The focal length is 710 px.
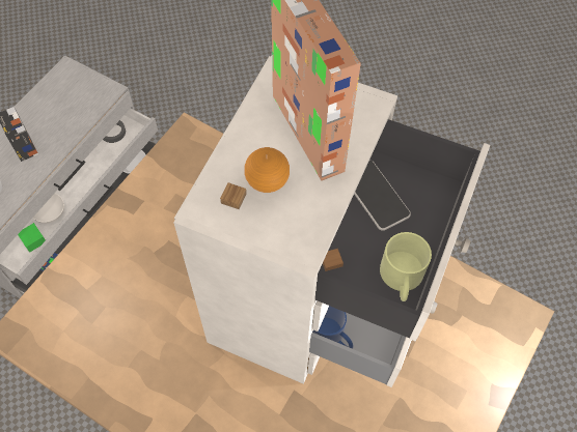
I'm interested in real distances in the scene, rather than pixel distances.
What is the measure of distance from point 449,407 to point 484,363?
147mm

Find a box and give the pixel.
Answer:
[312, 74]

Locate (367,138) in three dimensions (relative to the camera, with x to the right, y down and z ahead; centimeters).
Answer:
(14.7, -14.4, 131.6)

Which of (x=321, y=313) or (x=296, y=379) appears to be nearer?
(x=321, y=313)

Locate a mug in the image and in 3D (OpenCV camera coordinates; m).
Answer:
(405, 258), at (0.224, 0.082, 1.360)

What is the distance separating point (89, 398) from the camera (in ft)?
5.610

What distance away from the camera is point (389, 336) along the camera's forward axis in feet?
5.288

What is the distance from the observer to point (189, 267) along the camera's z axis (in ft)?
4.534

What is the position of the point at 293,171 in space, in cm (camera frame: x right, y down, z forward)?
(0.8, -8.1, 127.9)

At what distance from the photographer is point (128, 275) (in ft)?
6.131

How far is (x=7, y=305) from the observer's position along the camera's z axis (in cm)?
274.1

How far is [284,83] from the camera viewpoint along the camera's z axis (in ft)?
4.106

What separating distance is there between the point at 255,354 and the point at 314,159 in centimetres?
63.0

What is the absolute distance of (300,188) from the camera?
126.2 centimetres

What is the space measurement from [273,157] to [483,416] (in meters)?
0.906

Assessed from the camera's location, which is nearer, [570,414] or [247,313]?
[247,313]

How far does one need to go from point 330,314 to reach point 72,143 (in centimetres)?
137.7

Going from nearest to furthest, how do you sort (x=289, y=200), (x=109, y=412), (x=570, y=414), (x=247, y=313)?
1. (x=289, y=200)
2. (x=247, y=313)
3. (x=109, y=412)
4. (x=570, y=414)

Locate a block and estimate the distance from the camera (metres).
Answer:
(332,260), 1.342 metres

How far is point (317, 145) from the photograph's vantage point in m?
1.211
